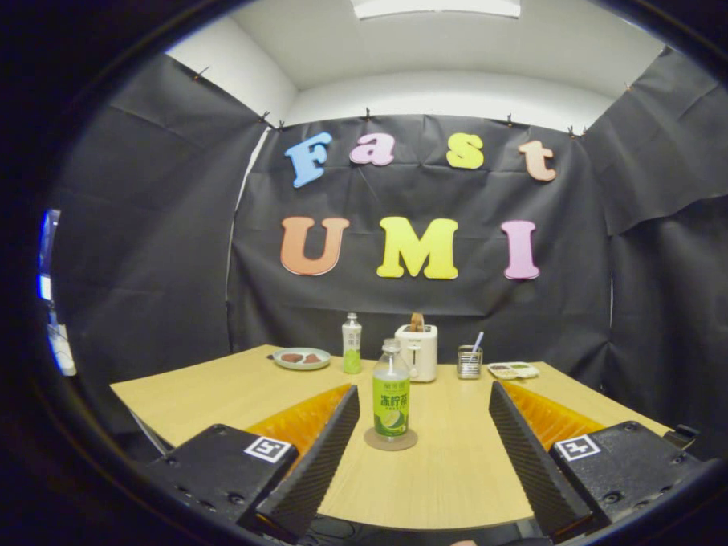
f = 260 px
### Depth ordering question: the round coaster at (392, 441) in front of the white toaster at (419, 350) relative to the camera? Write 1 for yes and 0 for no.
1

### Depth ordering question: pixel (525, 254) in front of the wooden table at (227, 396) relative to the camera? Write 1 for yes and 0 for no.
0

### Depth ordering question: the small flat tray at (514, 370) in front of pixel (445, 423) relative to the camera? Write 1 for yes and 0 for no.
0

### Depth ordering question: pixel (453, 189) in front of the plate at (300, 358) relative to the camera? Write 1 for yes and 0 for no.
0

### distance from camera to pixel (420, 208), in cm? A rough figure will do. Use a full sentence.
Relative to the camera, pixel (420, 208) sits at a depth of 103 cm.

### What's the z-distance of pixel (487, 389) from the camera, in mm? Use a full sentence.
Pixel (487, 389) has a depth from the camera of 541 mm.

